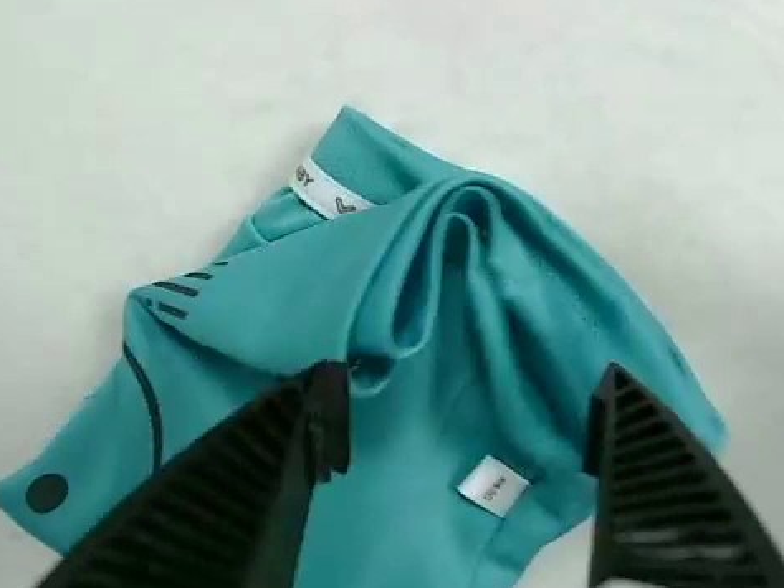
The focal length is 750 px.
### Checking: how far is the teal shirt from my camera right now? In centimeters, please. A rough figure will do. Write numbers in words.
Twenty-one centimetres

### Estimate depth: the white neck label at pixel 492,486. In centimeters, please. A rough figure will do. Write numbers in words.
Twenty-two centimetres

